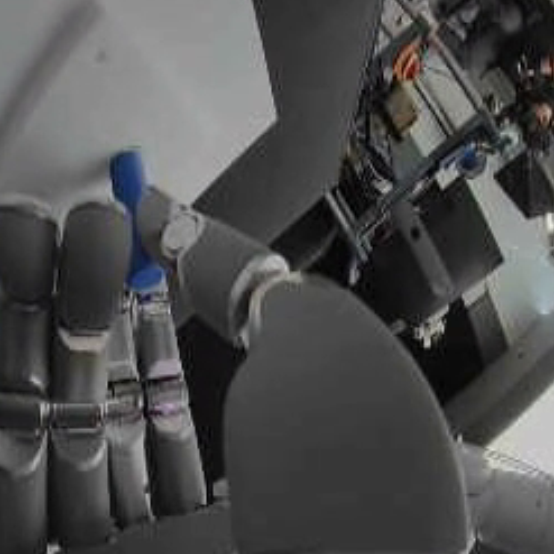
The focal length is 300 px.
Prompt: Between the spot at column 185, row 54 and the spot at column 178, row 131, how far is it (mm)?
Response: Roughly 40 mm

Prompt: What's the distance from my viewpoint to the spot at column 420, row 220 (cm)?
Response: Roughly 104.3 cm

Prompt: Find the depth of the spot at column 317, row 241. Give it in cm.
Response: Roughly 136.9 cm

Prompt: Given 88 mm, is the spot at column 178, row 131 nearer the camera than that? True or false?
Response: False

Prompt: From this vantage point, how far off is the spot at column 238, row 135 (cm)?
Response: Roughly 20.4 cm

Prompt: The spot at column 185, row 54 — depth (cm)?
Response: Roughly 11.5 cm

